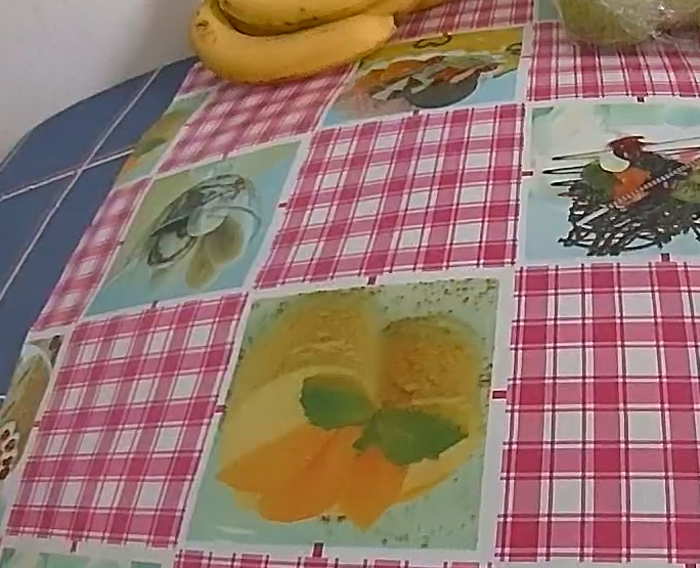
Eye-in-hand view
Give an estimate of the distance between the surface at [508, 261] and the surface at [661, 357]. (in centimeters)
~7.6 cm
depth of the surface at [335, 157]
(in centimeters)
I'd say 34.6 cm.
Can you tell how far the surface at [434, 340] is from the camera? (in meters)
The surface at [434, 340] sits about 0.238 m away.
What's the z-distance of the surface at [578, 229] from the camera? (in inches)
Around 9.9 in.
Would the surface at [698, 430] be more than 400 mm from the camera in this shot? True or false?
false
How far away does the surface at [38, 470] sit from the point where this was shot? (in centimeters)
27.8 cm from the camera.
